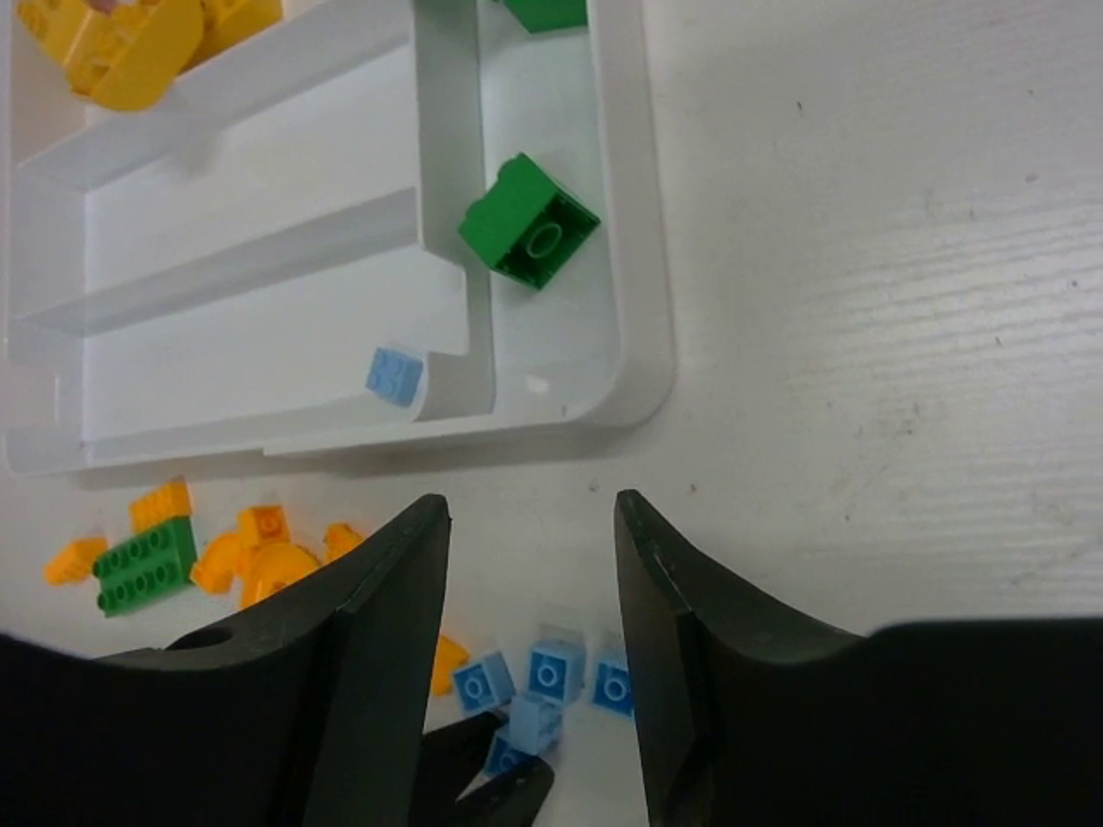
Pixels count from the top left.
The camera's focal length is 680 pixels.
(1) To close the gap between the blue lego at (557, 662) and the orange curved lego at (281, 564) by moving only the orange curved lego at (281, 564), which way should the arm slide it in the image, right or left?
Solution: right
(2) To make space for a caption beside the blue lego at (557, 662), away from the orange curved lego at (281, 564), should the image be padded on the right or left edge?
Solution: right
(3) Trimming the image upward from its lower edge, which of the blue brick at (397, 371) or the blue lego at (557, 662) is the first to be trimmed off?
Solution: the blue lego
